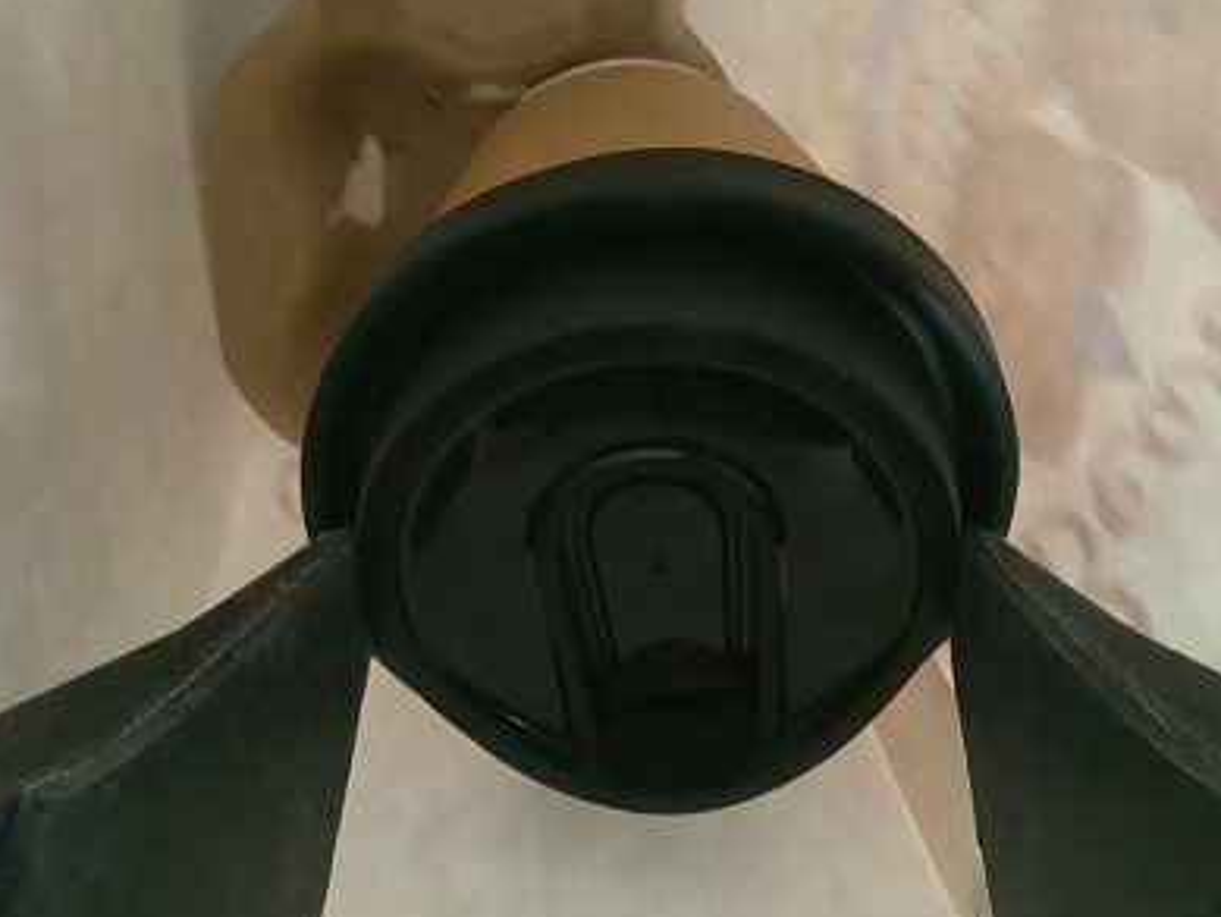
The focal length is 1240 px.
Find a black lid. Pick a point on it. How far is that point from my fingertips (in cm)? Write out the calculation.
Where the fingertips would meet: pixel (661, 559), depth ≈ 14.9 cm
Black lid: pixel (660, 434), depth ≈ 13.3 cm
Forward = object depth - fingertip depth = 13.3 - 14.9 = -1.6 cm
Right of the fingertips ≈ 0.0 cm
Down from the fingertips ≈ -1.5 cm
Straight-line distance = sqrt(forward^2 + right^2 + down^2) = sqrt((-1.6)^2 + 0.0^2 + (-1.5)^2) = 2.2 cm
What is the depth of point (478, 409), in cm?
12.9
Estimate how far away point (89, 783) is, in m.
0.076
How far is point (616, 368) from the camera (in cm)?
12.8
